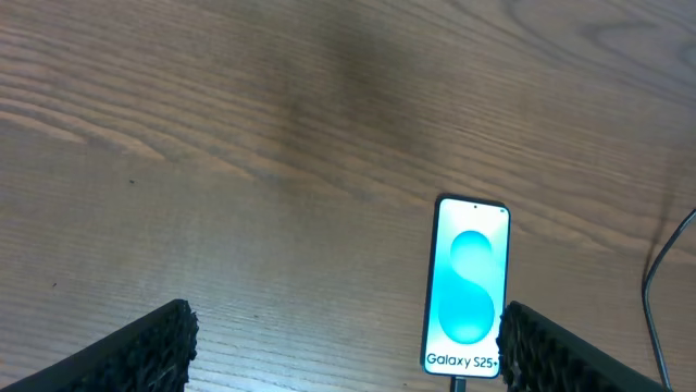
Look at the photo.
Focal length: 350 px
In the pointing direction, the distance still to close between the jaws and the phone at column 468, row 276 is 18.7 cm.
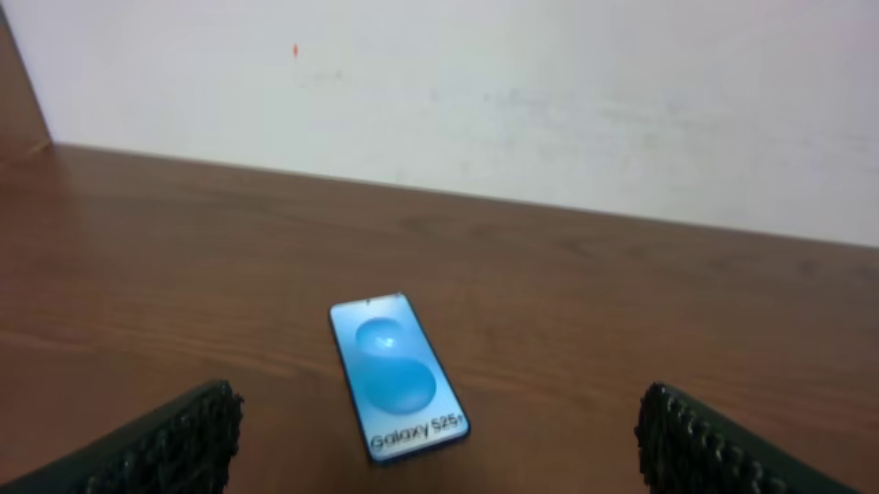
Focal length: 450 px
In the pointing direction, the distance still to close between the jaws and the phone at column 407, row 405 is 17.0 cm.
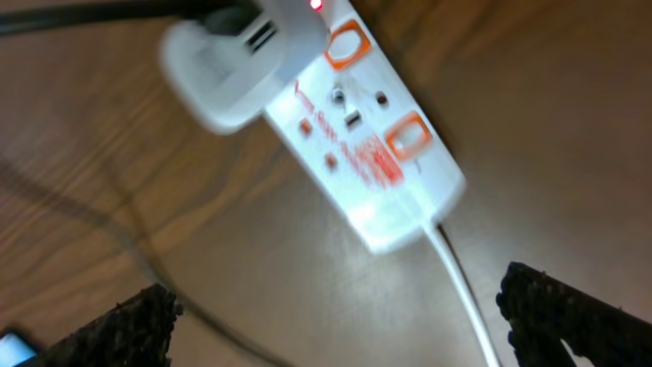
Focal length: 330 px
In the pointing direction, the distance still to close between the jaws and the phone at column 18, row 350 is 13.6 cm.
